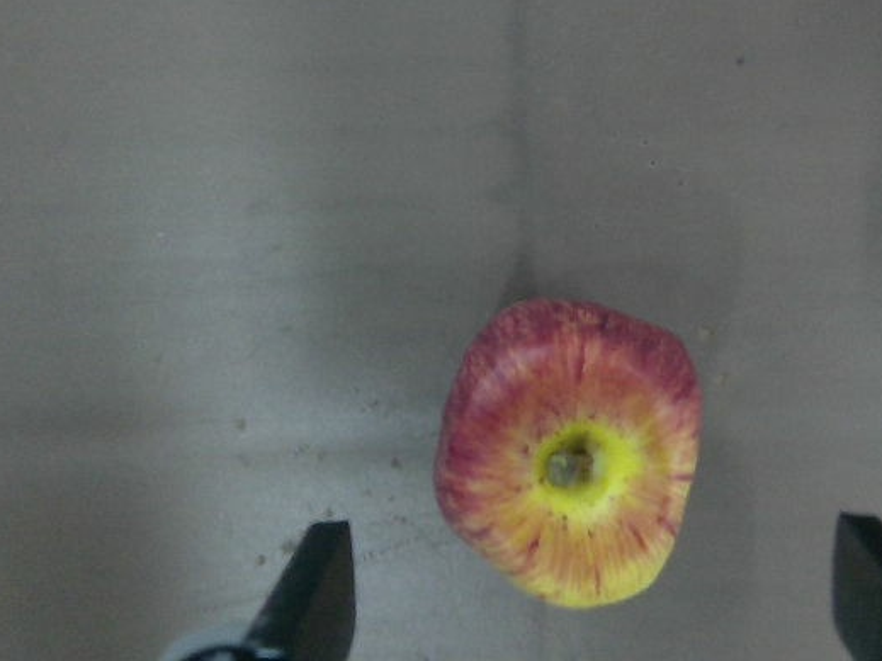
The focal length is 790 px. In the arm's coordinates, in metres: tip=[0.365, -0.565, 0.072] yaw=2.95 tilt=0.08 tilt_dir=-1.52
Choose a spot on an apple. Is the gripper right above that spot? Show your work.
Apple: at (570, 435)
Spot straight below the gripper: (587, 525)
Offset right in the image ≈ -0.002 m
Offset up in the image ≈ 0.018 m
Image right, in the arm's axes = (cos(yaw), sin(yaw)) = (cos(2.95), sin(2.95)) = (-0.982, 0.190)
Image up, in the arm's axes = (-sin(yaw), cos(yaw)) = (-0.190, -0.982)
Move = offset right · image right + offset up · image up = -0.002 · (-0.982, 0.190) + 0.018 · (-0.190, -0.982) = (-0.001, -0.018) m
New position = tip + move = (0.365, -0.565) + (-0.001, -0.018) = (0.364, -0.583) m
Length of the move = √((-0.001)² + (-0.018)²) = 0.018 m
Lined up (within 0.02 m)? 0.018 < 0.02, so yes
